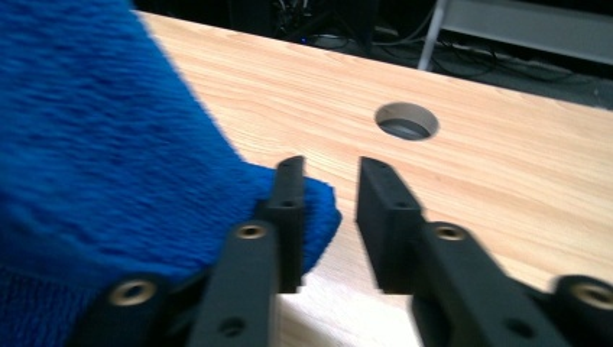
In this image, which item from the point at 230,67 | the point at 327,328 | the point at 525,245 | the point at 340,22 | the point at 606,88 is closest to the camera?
the point at 327,328

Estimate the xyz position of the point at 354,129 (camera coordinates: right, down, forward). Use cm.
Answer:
(3.8, -3.4, 24.5)

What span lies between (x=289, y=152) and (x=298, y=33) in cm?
156.3

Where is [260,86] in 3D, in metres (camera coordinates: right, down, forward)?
(-0.041, -0.080, 0.288)

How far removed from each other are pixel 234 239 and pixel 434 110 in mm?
240

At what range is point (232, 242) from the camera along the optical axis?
66 millimetres

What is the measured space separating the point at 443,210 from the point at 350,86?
5.78 inches

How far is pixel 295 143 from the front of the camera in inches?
9.17

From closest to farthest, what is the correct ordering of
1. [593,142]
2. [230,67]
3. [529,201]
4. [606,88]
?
[529,201] < [593,142] < [230,67] < [606,88]

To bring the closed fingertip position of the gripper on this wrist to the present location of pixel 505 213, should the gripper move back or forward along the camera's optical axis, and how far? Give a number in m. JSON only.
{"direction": "forward", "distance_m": 0.078}

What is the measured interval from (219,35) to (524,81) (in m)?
1.647

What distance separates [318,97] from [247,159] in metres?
0.093

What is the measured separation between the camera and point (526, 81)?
150.3 cm

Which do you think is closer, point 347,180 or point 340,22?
point 347,180

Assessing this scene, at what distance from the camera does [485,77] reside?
5.025ft

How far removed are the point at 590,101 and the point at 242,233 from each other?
1.867 meters

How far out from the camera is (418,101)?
27.0 centimetres

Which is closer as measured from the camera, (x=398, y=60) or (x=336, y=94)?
(x=336, y=94)

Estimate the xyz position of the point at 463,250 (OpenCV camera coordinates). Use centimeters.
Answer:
(3.2, 1.6, 6.4)

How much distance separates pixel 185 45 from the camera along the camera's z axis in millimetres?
343

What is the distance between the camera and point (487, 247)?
0.174 metres

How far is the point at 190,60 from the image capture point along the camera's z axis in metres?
0.321

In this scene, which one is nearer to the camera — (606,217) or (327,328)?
(327,328)

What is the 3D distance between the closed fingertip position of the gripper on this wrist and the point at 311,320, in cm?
7.2

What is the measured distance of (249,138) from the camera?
23.7 centimetres

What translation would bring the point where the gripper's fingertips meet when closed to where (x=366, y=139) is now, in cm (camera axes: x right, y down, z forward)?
(3.7, -3.2, 12.4)

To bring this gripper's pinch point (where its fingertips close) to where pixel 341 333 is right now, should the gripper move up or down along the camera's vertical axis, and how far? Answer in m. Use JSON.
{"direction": "down", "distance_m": 0.067}
